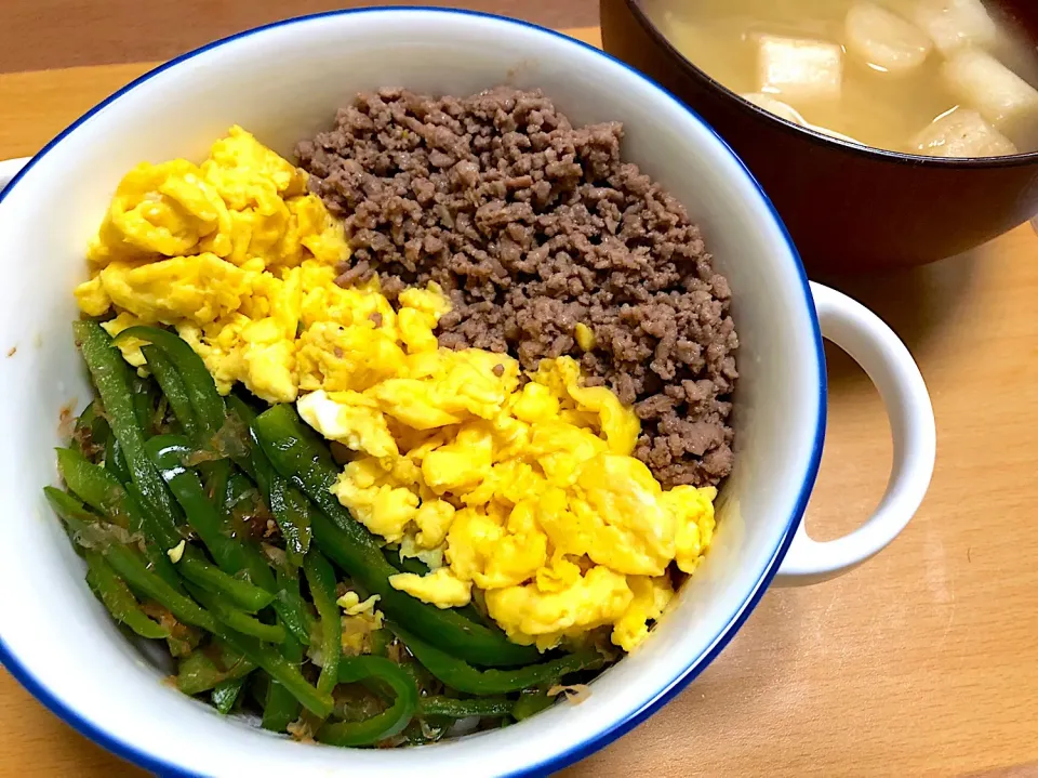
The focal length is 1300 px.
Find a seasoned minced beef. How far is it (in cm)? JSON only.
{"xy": [541, 253], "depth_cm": 26.3}
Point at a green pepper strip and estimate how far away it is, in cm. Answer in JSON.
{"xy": [367, 550], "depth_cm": 24.9}
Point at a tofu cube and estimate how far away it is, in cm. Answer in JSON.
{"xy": [962, 136], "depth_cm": 28.8}
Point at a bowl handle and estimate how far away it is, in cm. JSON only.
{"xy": [903, 431], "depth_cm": 24.0}
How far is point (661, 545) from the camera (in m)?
0.238
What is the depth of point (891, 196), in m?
0.263
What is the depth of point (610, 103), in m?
0.261
